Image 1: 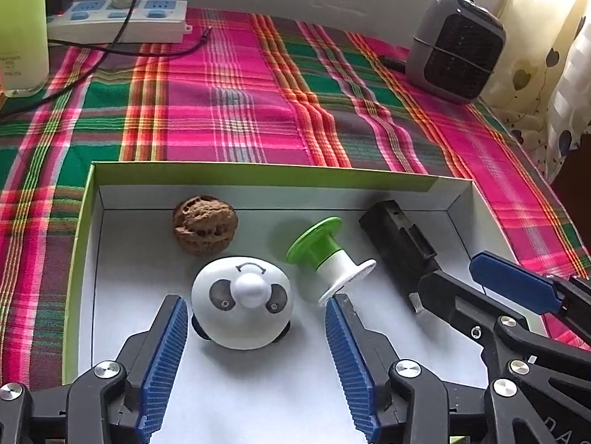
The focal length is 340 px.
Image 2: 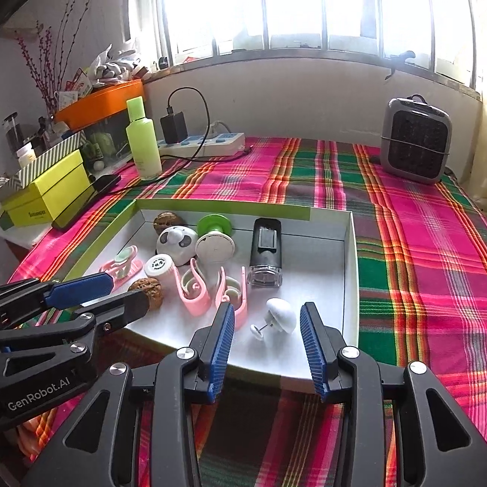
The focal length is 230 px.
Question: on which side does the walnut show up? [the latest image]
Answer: left

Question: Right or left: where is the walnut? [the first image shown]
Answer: left

